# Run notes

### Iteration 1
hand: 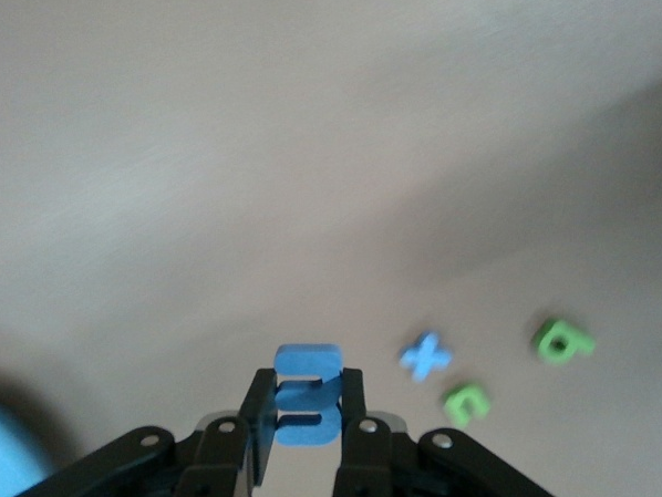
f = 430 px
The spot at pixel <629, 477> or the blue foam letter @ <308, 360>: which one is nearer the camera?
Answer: The blue foam letter @ <308, 360>
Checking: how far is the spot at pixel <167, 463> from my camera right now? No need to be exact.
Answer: About 11 centimetres
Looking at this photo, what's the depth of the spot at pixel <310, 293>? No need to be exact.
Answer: About 26 centimetres

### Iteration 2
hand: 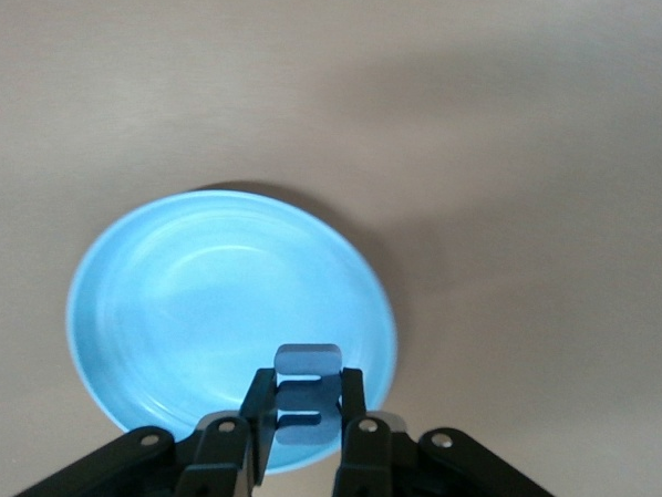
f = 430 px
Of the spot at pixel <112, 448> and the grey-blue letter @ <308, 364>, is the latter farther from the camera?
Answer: Yes
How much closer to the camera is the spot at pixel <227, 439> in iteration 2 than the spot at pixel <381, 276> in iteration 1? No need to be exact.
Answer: 15 centimetres
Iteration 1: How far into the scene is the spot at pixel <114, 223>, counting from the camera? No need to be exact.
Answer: About 25 centimetres

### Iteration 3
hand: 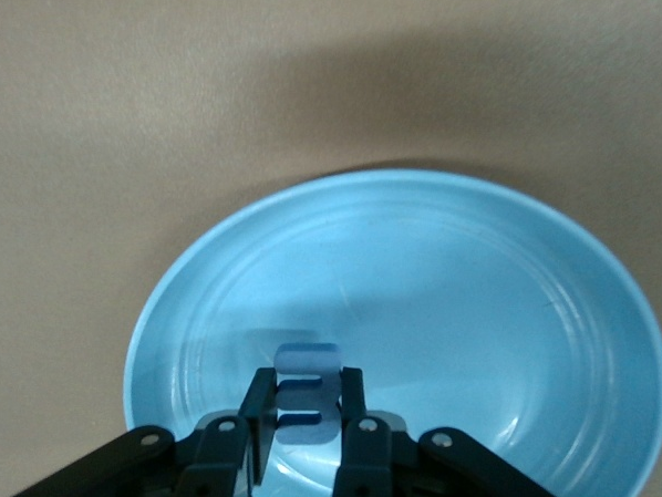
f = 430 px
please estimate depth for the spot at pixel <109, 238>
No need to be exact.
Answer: About 17 centimetres
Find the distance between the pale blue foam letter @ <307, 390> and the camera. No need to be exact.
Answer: About 15 centimetres

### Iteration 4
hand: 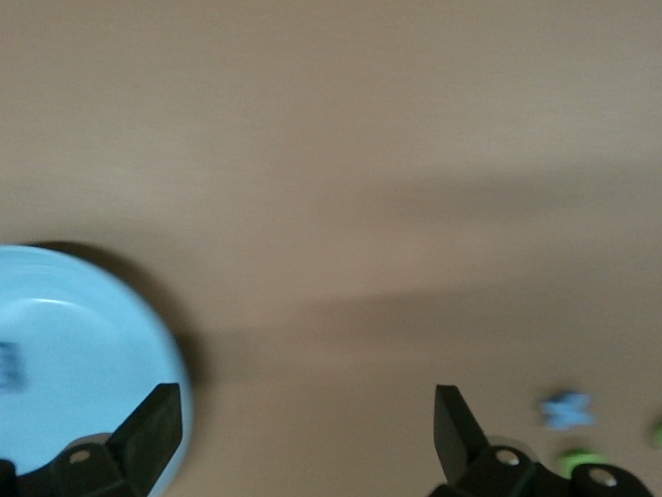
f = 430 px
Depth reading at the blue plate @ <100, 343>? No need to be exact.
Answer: About 29 centimetres
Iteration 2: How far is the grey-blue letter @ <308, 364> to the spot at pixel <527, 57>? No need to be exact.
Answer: About 20 centimetres

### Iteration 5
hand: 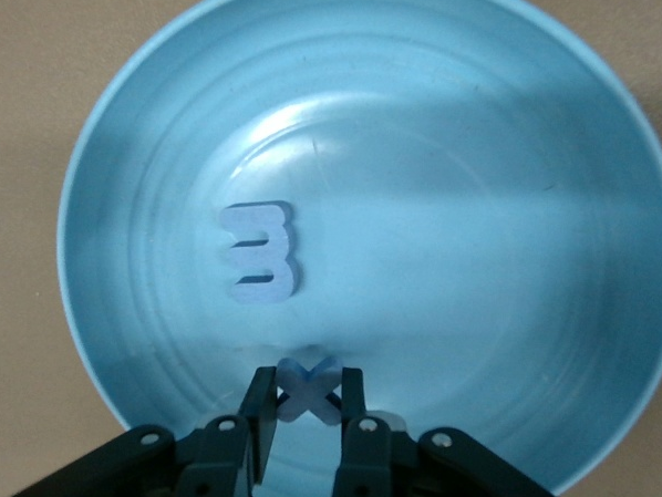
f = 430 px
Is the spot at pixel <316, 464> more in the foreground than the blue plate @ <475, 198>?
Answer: No
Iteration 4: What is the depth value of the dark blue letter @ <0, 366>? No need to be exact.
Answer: About 28 centimetres
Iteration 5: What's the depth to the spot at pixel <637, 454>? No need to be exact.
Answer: About 17 centimetres
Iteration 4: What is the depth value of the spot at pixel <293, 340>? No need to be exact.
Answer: About 29 centimetres
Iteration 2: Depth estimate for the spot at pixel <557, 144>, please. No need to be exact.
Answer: About 25 centimetres
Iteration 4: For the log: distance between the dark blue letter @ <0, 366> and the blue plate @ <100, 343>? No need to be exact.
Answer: About 6 centimetres
